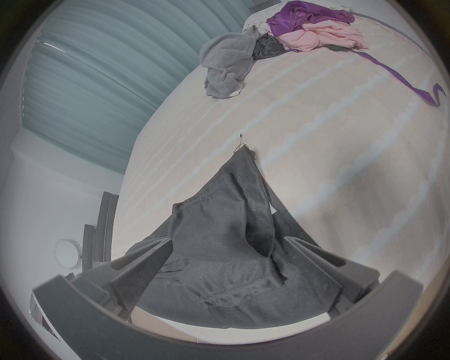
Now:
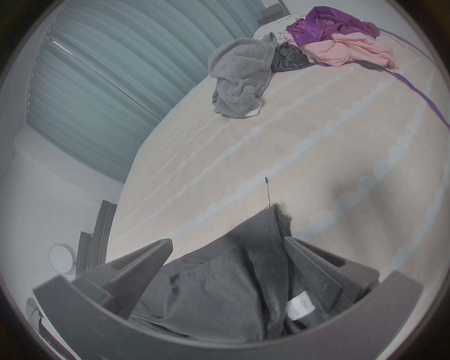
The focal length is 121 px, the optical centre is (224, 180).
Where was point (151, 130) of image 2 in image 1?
[148, 119]
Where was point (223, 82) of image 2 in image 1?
[212, 70]
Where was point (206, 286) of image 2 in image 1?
[199, 211]
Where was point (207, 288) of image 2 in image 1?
[200, 213]
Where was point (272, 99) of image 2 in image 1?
[251, 81]
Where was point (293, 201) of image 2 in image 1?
[256, 144]
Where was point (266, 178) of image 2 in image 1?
[241, 134]
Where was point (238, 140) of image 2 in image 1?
[223, 114]
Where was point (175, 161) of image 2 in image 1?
[175, 138]
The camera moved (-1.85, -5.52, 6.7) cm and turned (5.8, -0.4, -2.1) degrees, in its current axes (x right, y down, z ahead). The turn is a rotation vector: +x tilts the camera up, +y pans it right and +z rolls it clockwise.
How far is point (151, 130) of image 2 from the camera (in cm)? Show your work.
Same point in image 1: (148, 119)
Lens distortion: too large to triangulate
Depth ≈ 135.2 cm
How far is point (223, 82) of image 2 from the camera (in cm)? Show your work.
Same point in image 1: (212, 70)
Lens distortion: too large to triangulate
Depth ≈ 20.0 cm
